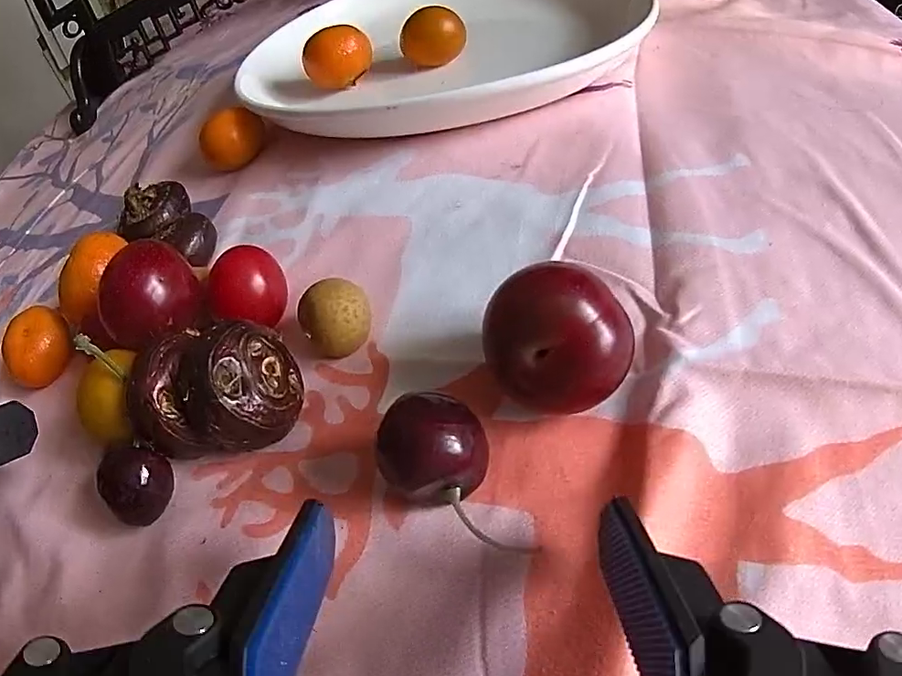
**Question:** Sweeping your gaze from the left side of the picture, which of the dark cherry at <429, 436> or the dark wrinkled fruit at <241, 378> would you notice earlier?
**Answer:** The dark wrinkled fruit.

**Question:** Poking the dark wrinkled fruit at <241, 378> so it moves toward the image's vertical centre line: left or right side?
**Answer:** Left.

